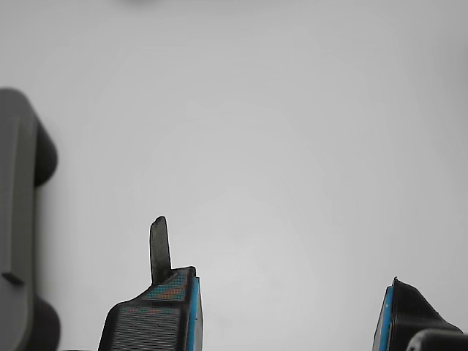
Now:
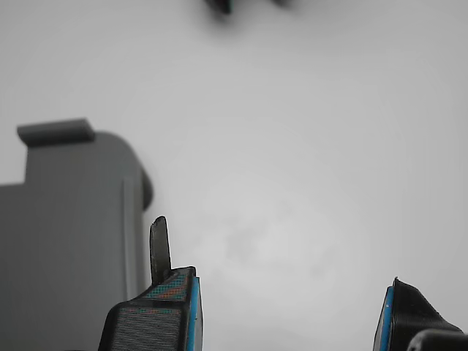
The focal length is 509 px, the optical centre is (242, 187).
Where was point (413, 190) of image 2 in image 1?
[354, 129]
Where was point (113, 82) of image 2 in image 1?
[33, 58]
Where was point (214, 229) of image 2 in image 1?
[127, 185]
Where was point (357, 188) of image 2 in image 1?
[288, 131]
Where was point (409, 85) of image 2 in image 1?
[341, 30]
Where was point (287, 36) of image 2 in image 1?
out of view
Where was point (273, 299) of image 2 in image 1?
[194, 257]
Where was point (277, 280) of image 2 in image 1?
[198, 235]
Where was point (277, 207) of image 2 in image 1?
[196, 157]
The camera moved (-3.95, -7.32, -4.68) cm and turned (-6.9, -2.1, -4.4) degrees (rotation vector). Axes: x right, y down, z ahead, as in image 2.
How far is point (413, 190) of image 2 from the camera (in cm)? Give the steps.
Match in image 1: (354, 129)
Lens distortion: too large to triangulate
Estimated depth: about 36.5 cm
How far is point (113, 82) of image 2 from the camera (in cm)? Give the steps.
Match in image 1: (33, 58)
Lens distortion: too large to triangulate
Estimated depth: about 39.9 cm
